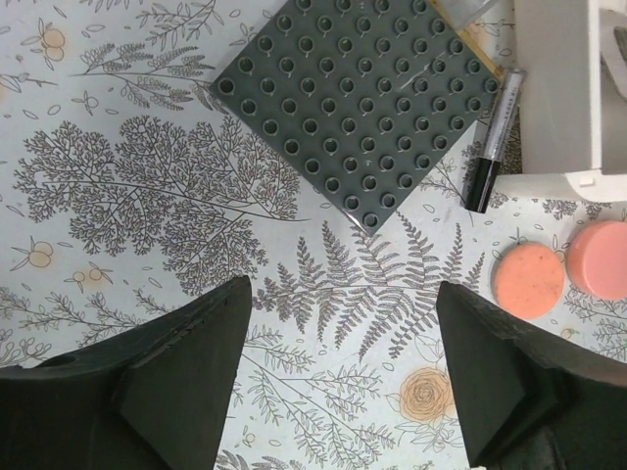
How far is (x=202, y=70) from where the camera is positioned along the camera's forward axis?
24.6cm

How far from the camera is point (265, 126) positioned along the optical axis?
0.799 ft

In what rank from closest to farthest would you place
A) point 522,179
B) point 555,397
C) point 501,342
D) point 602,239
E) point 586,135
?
1. point 555,397
2. point 501,342
3. point 586,135
4. point 522,179
5. point 602,239

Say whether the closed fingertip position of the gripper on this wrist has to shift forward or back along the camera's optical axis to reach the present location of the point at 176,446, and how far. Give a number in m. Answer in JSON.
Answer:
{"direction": "back", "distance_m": 0.058}

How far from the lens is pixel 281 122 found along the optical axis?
9.63 inches

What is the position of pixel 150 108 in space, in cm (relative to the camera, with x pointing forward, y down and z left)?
(24.6, -7.2, 9.1)

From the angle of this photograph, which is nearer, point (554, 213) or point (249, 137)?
point (249, 137)

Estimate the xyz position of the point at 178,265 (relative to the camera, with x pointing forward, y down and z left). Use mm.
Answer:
(258, 18, 79)

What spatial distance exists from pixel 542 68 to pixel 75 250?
287 millimetres

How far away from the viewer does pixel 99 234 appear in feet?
0.824

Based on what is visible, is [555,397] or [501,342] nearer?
[555,397]

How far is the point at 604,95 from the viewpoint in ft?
0.888

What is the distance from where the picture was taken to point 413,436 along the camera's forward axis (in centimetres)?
28.7

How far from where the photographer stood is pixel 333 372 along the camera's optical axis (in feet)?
0.903

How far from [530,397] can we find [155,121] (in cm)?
23.6

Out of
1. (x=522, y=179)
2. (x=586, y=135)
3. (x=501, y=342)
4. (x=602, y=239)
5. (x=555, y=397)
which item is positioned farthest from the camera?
(x=602, y=239)

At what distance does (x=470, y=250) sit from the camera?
0.275 meters

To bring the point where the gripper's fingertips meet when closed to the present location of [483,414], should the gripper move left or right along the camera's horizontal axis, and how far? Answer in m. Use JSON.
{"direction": "right", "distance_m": 0.031}

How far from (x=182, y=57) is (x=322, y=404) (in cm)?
23.0

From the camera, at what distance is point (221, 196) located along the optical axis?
0.838 feet

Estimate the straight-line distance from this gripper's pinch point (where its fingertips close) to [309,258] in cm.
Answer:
11.7

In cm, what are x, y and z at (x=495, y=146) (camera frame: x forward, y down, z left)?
(25.0, -5.4, -11.2)

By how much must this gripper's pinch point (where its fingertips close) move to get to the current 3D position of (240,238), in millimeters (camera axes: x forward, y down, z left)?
(111, -18, 54)

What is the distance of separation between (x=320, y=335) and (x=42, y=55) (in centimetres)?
22.3

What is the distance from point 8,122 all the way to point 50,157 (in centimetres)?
2.6

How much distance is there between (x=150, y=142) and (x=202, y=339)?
0.575ft

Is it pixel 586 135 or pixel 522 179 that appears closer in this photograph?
pixel 586 135
